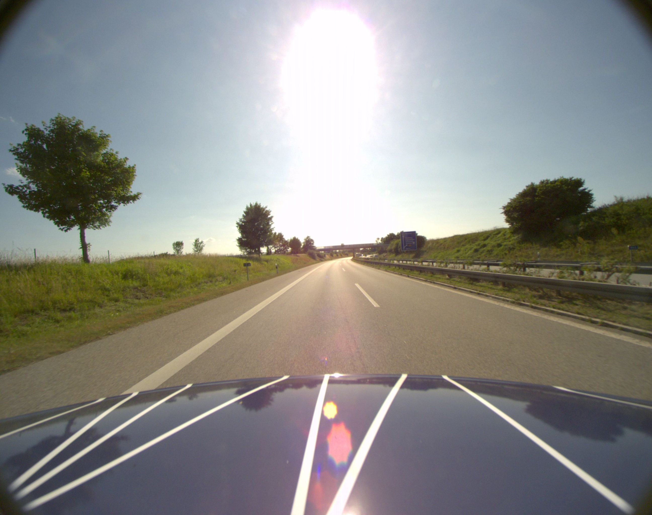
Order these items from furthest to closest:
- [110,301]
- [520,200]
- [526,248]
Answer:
[520,200] > [526,248] > [110,301]

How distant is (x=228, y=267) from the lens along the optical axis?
21168 mm

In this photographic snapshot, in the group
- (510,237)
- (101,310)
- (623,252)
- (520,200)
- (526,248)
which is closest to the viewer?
(101,310)

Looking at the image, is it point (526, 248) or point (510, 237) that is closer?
point (526, 248)

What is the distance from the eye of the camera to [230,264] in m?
24.1

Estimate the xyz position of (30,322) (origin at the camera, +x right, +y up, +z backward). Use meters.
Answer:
(-8.64, -1.82, -6.67)

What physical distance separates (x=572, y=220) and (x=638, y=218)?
4.31 m

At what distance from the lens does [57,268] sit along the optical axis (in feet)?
32.2

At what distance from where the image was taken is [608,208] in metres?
23.8

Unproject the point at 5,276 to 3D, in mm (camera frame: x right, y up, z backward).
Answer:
(-11149, -556, -7926)

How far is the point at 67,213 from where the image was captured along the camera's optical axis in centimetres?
1136

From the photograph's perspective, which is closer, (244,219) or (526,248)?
(526,248)

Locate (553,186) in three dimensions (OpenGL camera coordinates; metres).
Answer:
(26.63, 8.61, -26.91)

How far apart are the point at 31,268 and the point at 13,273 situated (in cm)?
193

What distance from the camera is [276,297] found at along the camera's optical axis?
992 centimetres

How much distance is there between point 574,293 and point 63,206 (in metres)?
20.2

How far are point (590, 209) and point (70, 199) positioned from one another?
46.0m

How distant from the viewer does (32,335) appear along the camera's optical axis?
625cm

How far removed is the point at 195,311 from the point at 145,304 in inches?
191

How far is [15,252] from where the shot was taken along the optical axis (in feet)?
30.0

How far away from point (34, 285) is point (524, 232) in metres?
42.1

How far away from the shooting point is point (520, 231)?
3091 cm

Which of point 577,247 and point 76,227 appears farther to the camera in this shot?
point 577,247
